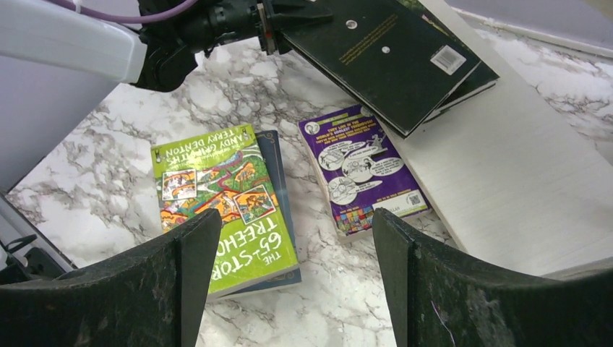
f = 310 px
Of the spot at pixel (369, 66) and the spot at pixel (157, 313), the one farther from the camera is the spot at pixel (369, 66).
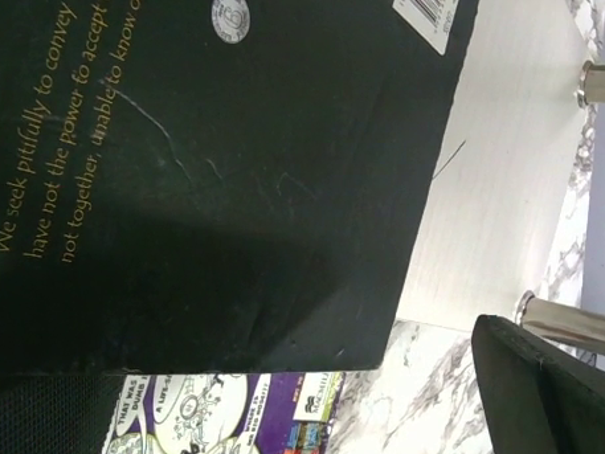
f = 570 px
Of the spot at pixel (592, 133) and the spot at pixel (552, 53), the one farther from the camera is the spot at pixel (592, 133).
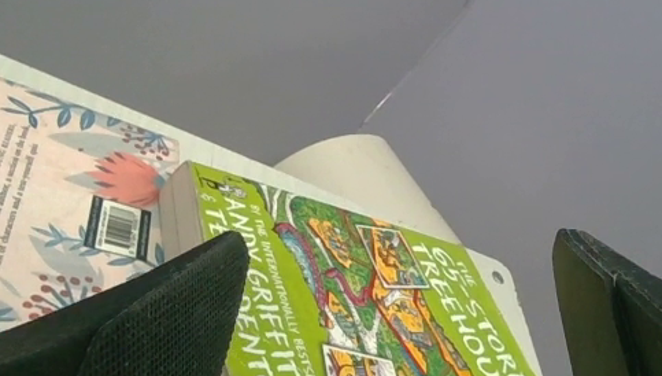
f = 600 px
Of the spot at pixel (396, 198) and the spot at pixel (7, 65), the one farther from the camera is the spot at pixel (396, 198).
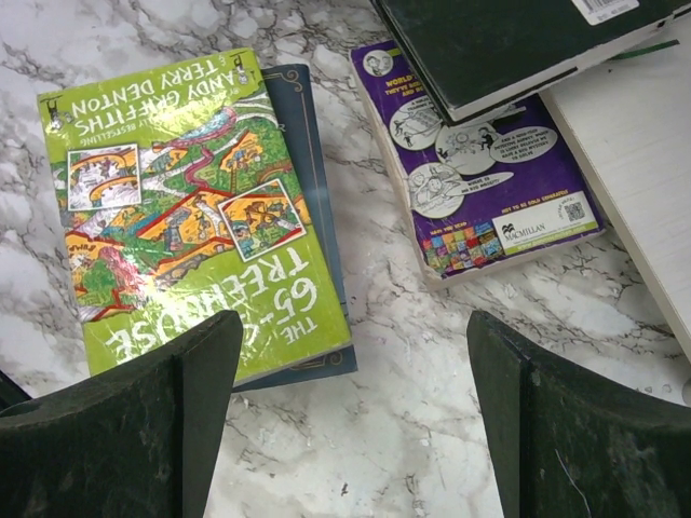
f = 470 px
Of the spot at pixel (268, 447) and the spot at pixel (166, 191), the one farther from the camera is the spot at pixel (268, 447).
